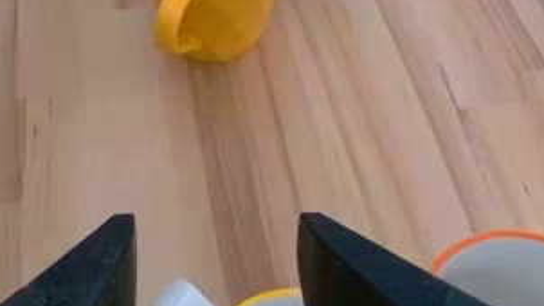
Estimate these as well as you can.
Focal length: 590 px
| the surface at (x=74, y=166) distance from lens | 13.6 inches. |
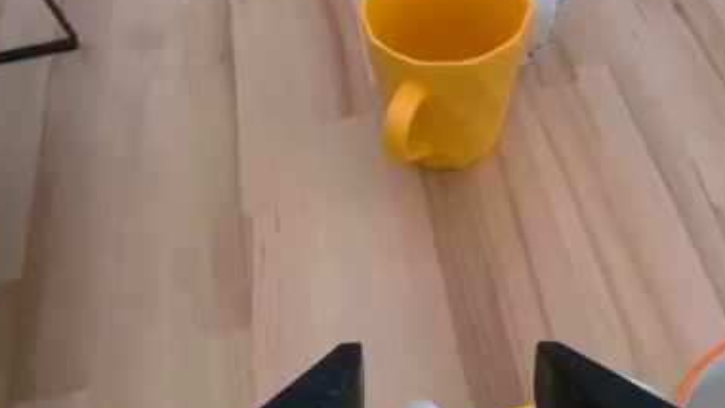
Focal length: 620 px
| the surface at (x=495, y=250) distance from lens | 14.1 inches. |
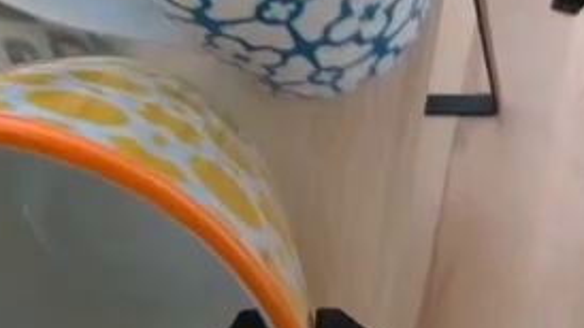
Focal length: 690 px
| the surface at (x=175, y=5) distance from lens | 6.1 inches. |
